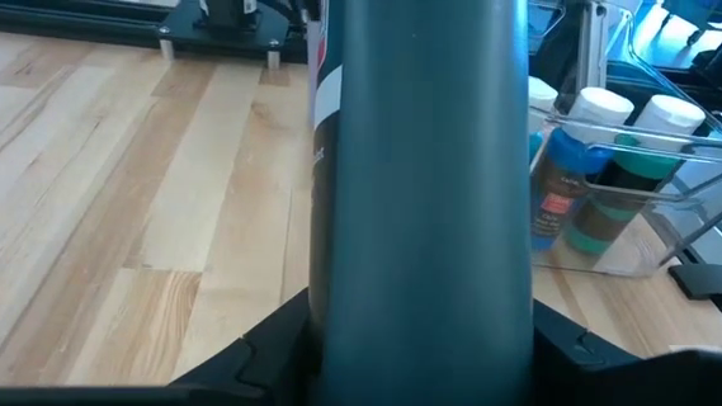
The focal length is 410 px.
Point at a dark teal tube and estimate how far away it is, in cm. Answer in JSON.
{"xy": [425, 376], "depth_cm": 6.6}
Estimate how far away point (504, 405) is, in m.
0.068
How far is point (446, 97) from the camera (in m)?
0.072
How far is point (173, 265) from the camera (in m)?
0.229
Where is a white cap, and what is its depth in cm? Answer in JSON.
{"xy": [542, 90], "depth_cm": 21.0}
